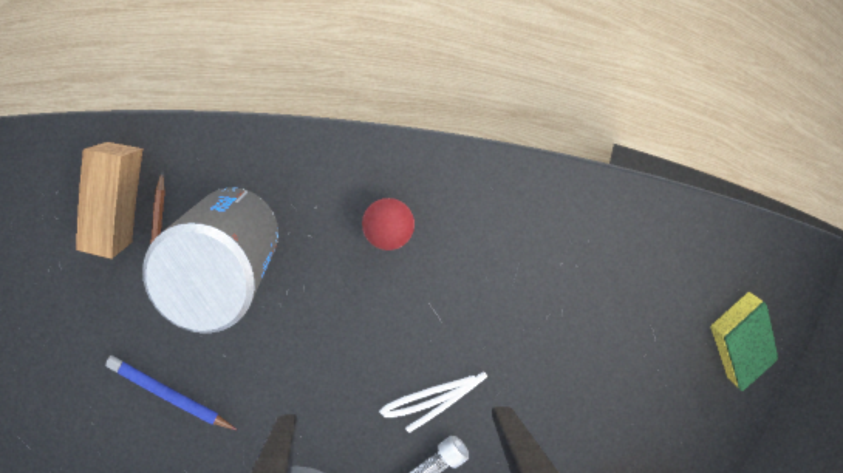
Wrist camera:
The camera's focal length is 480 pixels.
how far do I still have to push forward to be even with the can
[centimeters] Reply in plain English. Roughly 13.7 cm.
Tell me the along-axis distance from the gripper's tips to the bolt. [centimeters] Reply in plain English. Approximately 22.4 cm.
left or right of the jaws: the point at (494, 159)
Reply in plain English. Should be right.
